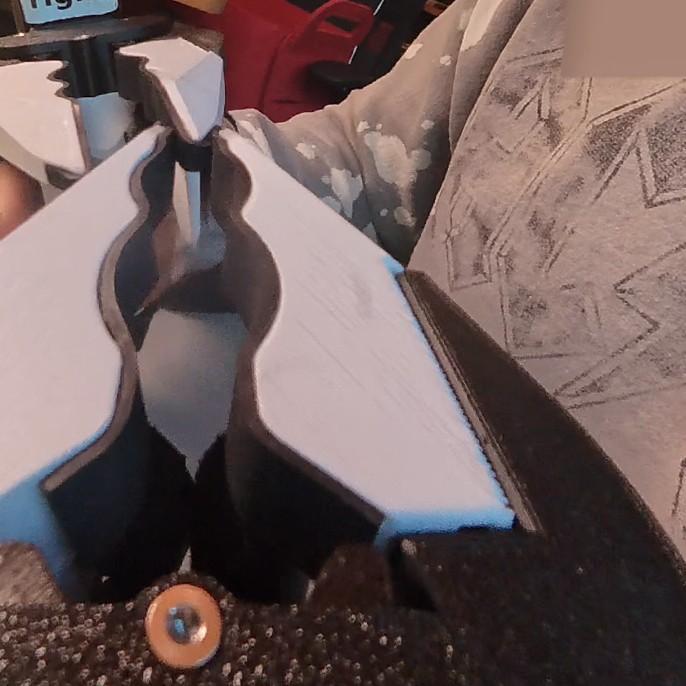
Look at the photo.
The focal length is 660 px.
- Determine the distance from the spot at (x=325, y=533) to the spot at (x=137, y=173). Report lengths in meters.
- It's about 0.069 meters.
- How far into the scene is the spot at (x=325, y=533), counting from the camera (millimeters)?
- About 75 millimeters.
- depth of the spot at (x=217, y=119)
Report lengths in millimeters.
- It's 152 millimeters away.
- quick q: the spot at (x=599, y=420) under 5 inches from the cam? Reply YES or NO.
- NO
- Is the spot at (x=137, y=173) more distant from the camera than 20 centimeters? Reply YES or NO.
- NO
